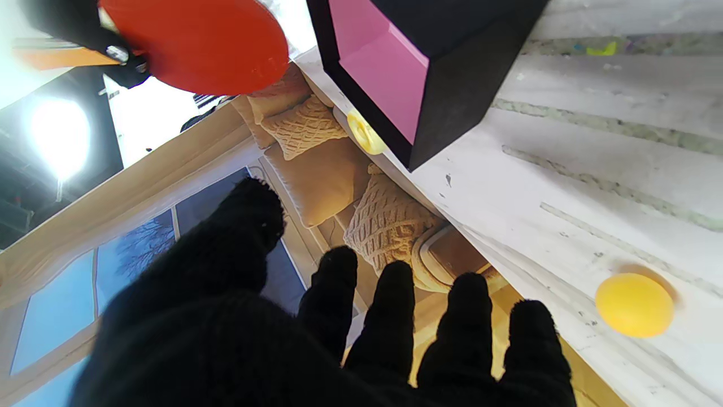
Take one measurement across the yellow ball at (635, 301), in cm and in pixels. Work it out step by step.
True size ≈ 4.1 cm
Edge pixels: (620, 333), (648, 277)
Size in pixels = √((648 − 620)² + (333 − 277)²) = 63 px
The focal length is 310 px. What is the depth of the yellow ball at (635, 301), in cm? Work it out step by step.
Distance from the camera = focal length × true size / size in pixels = 310 × 4.1 / 63 = 20.2 cm
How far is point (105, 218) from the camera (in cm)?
87.5
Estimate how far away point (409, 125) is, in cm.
24.8
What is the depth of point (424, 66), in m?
0.274
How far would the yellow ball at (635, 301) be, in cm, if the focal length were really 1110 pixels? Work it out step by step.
Distance from the camera = focal length × true size / size in pixels = 1110 × 4.1 / 63 = 72.2 cm
